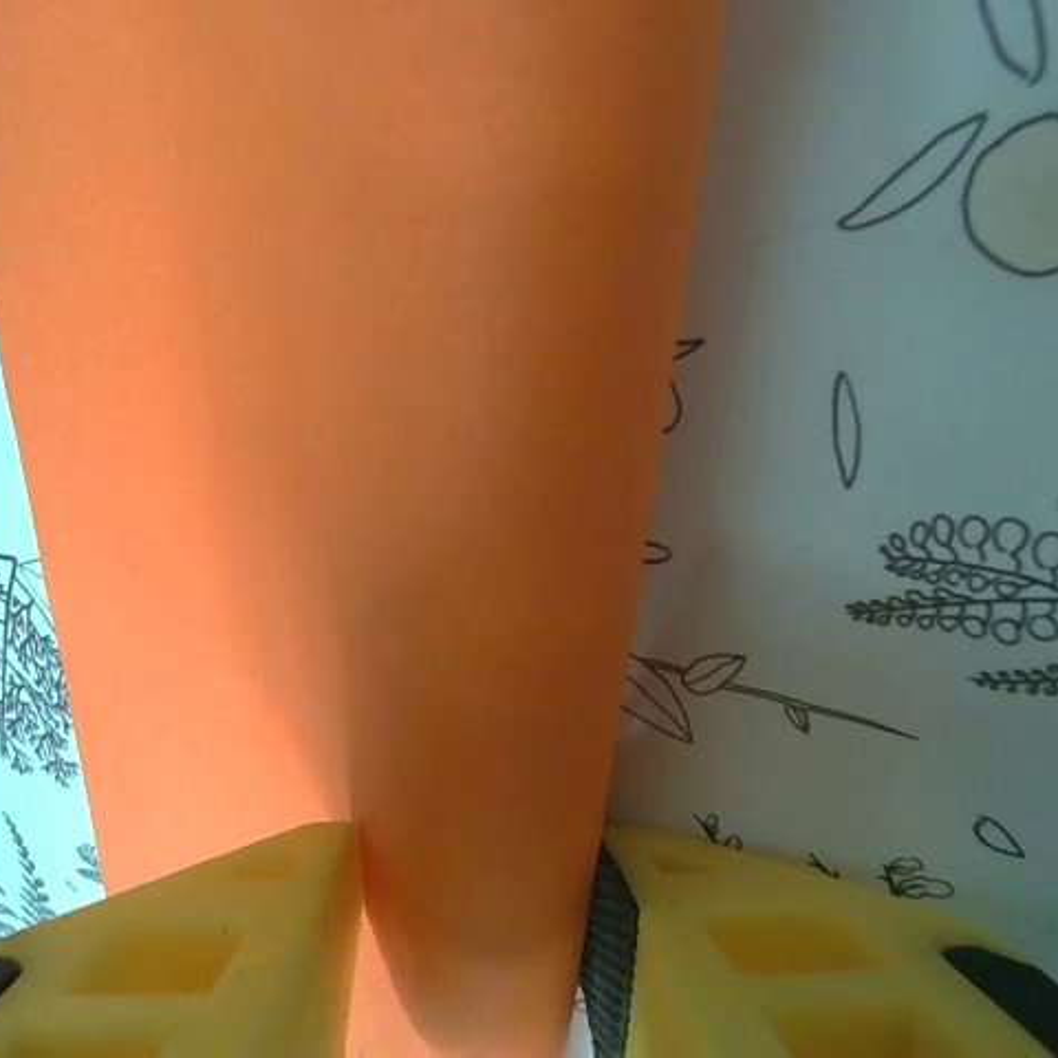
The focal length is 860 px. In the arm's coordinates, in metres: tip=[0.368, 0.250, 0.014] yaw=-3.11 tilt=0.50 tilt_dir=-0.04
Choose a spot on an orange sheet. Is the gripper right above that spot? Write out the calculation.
Orange sheet: at (336, 265)
Spot straight below the gripper: (478, 856)
Offset right in the image ≈ -0.012 m
Offset up in the image ≈ 0.061 m
Image right, in the arm's axes = (cos(yaw), sin(yaw)) = (cos(-3.11), sin(-3.11)) = (-1.000, -0.032)
Image up, in the arm's axes = (-sin(yaw), cos(yaw)) = (0.032, -1.000)
Move = offset right × image right + offset up × image up = -0.012 × (-1.000, -0.032) + 0.061 × (0.032, -1.000) = (0.014, -0.061) m
Target = tip + move = (0.368, 0.250) + (0.014, -0.061) = (0.382, 0.189) m
Length of the move = √(0.014² + (-0.061)²) = 0.063 m
Lined up (within 0.02 m)? 0.063 ≥ 0.02, so no
